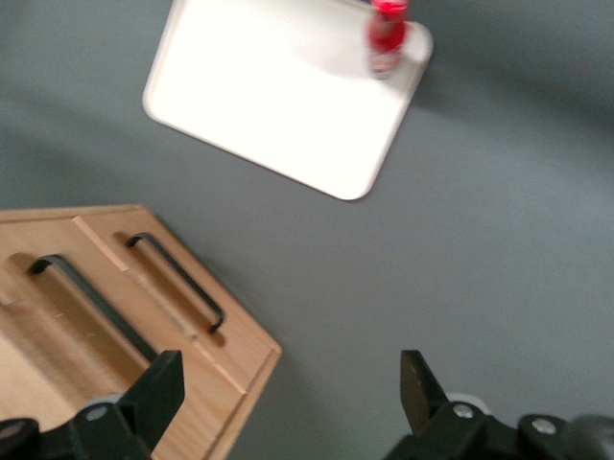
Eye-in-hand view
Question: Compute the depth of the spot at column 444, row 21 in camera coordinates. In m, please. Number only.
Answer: 0.52

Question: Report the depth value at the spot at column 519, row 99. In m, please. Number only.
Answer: 0.52

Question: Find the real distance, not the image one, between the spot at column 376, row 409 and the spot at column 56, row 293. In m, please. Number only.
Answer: 0.50

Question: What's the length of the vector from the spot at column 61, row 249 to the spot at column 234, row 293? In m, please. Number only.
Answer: 0.28

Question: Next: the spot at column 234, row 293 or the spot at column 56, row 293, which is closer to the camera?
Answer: spot at column 56, row 293

